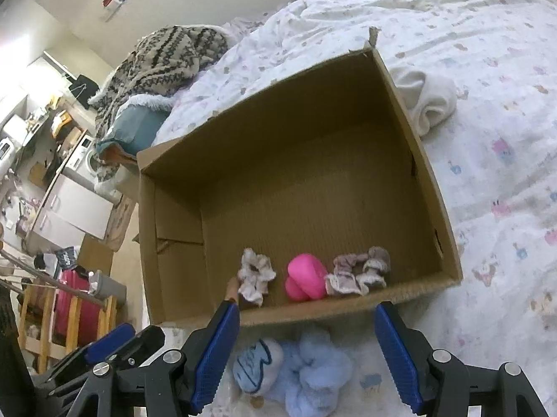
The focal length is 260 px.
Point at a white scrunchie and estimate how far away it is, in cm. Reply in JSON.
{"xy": [255, 274], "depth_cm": 27.7}
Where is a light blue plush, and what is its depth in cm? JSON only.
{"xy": [306, 373], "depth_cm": 18.9}
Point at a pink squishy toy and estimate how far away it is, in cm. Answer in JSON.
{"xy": [306, 277], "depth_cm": 22.5}
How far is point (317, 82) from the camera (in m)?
0.190
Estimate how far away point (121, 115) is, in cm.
48.2
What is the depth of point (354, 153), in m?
0.261
